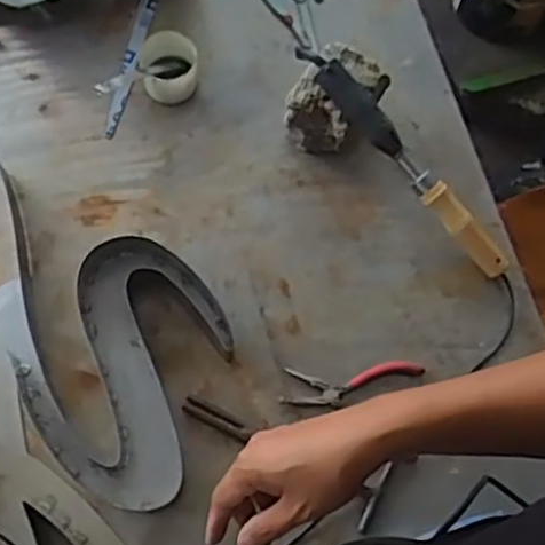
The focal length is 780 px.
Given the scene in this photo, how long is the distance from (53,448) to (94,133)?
1.230 feet

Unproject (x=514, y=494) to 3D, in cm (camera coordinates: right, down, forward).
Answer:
(23.7, 21.7, 77.3)

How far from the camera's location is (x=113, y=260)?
0.873 meters

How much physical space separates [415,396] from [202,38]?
0.589 metres

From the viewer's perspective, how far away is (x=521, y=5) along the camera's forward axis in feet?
5.610

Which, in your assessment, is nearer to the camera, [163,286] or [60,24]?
[163,286]

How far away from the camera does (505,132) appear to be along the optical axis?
70.26 inches

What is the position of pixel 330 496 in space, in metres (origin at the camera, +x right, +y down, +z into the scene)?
(0.041, 0.159, 0.553)

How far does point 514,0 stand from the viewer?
1.678 m

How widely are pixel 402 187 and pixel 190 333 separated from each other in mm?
310

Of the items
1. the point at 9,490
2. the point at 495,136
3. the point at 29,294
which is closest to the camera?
the point at 9,490

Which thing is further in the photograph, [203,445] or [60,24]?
[60,24]

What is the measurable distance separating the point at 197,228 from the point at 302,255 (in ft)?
0.409

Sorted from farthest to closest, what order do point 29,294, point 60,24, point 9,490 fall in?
1. point 60,24
2. point 29,294
3. point 9,490

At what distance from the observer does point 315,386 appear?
2.764 ft

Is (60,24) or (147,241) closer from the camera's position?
(147,241)

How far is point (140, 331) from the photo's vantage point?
2.759ft

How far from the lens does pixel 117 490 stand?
0.797 m

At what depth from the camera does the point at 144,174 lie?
3.026 ft

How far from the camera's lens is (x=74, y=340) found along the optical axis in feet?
2.745

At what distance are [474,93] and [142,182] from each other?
3.514ft

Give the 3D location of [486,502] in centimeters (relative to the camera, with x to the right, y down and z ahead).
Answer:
(20.8, 22.5, 76.9)

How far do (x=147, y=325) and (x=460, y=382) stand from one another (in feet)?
1.306
